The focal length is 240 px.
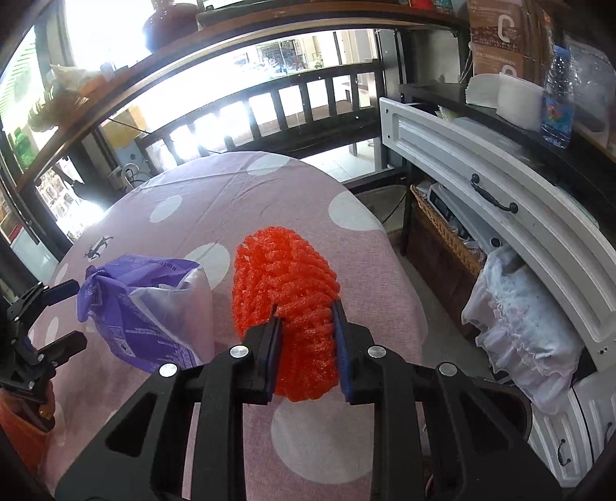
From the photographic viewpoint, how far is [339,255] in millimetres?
198

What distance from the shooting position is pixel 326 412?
11.8 cm

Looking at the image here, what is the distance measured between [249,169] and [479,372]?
94.6 centimetres

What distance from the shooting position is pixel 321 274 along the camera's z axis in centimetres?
11.2

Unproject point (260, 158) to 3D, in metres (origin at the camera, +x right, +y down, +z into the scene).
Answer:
(-0.080, -0.151, 0.368)

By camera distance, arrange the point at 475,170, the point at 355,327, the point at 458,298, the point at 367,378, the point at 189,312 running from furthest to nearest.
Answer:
the point at 458,298 → the point at 475,170 → the point at 189,312 → the point at 355,327 → the point at 367,378

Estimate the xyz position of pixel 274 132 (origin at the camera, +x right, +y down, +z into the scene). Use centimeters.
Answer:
(-17.6, -58.8, 108.1)

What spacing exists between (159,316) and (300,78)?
1.163m

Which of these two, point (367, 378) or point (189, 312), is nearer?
point (367, 378)

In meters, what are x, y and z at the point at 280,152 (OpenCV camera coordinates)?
(-0.145, -0.487, 1.116)

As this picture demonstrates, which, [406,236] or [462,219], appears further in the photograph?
[406,236]

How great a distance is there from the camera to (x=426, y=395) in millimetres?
64

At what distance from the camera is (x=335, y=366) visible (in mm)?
94

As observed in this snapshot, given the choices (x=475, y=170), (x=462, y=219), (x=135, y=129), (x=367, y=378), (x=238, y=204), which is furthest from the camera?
(x=135, y=129)

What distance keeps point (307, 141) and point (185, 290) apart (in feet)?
3.829

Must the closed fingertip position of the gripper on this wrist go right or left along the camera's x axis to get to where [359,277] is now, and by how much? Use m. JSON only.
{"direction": "right", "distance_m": 0.038}

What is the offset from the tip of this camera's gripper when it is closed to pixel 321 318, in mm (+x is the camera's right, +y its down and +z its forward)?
(4, -7, -29)

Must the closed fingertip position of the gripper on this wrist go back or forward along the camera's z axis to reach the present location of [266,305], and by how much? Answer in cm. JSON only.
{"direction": "back", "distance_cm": 2.2}

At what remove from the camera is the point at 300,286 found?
0.105 m

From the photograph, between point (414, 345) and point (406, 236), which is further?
point (406, 236)

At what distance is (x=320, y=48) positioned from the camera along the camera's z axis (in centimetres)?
85.5

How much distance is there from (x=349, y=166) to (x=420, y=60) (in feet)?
2.785

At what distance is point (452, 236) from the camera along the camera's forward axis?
0.571 metres

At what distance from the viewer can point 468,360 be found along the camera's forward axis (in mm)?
653

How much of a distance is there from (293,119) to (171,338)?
1203 millimetres

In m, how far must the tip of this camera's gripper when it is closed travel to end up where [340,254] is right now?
0.081

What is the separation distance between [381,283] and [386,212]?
41.50 inches
